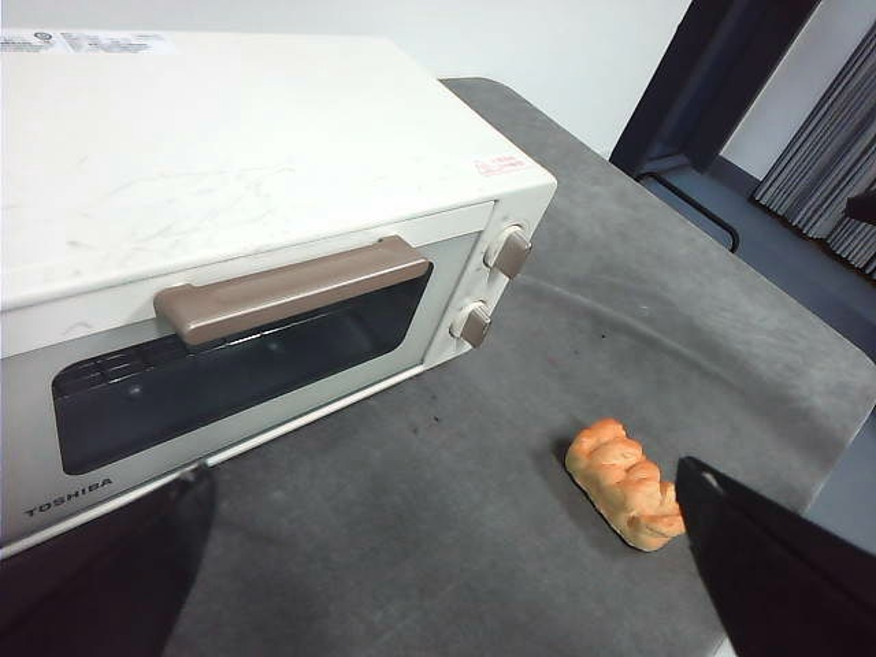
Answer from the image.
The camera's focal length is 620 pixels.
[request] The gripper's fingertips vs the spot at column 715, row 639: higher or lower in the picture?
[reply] In the picture, the gripper's fingertips appear higher than the spot at column 715, row 639.
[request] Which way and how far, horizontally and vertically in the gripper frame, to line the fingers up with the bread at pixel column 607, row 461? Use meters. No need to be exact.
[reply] You'd move 0.12 meters right and 0.20 meters down.
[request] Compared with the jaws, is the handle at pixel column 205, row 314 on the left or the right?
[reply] Left for the handle at pixel column 205, row 314.
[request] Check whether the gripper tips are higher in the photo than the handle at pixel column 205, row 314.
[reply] No.
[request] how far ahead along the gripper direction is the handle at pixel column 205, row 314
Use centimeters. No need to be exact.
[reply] The handle at pixel column 205, row 314: 14 centimeters.
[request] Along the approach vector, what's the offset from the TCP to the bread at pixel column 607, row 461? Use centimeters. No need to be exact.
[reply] Around 32 centimeters forward.
